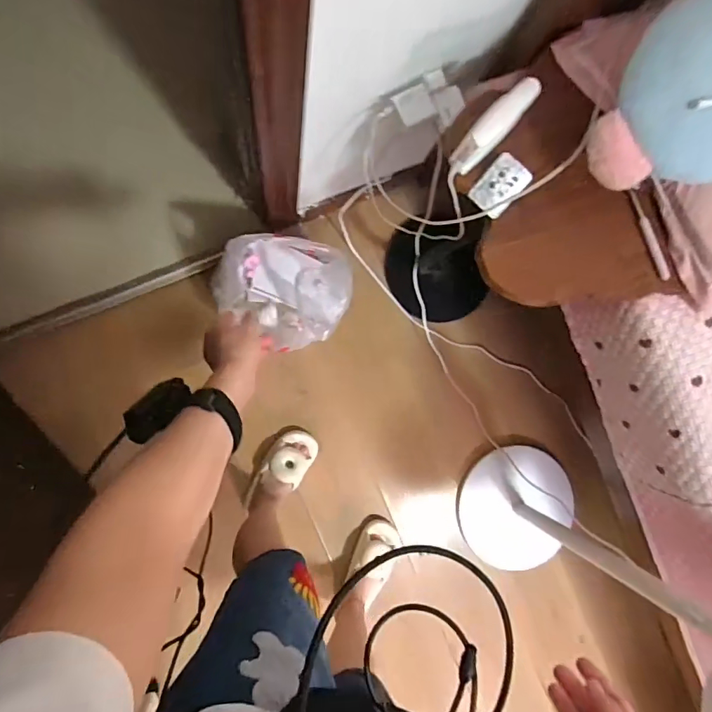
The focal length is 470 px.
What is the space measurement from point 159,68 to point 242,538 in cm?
108.5

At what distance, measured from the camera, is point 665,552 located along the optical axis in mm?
951

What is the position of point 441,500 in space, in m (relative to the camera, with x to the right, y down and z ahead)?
(0.235, 0.399, 1.294)

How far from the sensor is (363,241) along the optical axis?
127.1 cm

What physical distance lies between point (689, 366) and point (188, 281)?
1.10m

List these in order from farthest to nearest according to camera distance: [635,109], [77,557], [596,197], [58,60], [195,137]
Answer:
[195,137] → [58,60] → [596,197] → [635,109] → [77,557]

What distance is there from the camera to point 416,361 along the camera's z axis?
1.30 m

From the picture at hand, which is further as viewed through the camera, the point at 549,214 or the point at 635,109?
the point at 549,214

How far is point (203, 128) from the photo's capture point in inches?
48.00

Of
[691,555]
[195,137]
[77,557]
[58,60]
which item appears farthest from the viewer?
[195,137]

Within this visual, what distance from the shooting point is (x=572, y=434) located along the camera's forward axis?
1326 mm

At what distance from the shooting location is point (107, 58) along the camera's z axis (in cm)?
105.4

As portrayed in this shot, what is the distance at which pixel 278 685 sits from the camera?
0.49 metres

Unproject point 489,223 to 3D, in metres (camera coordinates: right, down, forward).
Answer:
(0.198, -0.196, 0.697)

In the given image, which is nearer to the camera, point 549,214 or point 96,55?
point 549,214

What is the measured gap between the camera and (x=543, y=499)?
1.25 meters

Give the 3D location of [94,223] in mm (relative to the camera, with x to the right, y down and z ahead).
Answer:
(-657, -333, 1182)

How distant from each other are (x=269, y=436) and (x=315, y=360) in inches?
9.36

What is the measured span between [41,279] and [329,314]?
716mm

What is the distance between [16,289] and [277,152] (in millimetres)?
726

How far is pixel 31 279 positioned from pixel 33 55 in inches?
18.98

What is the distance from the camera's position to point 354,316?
1.28 m

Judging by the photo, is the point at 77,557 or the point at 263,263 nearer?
the point at 77,557
